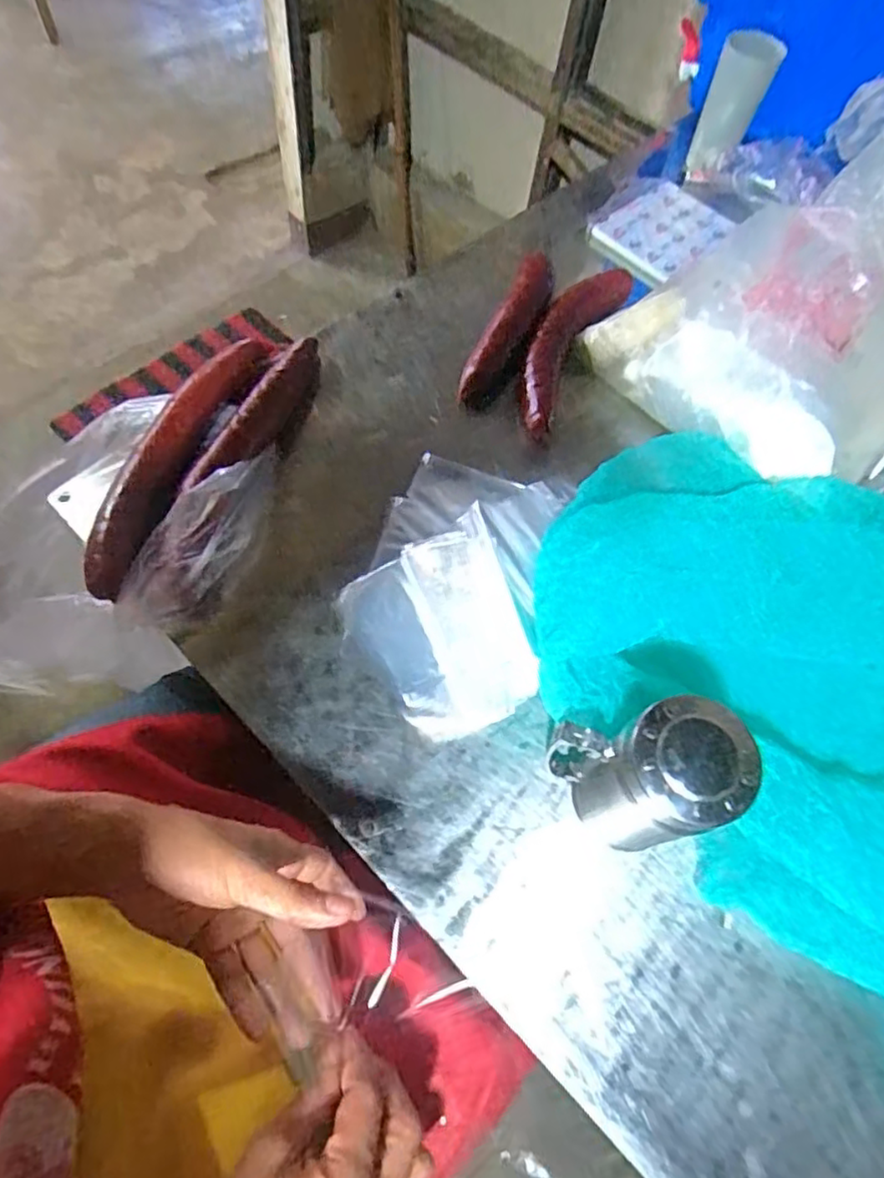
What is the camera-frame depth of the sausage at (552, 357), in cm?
69.3
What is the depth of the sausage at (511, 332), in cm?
69.4
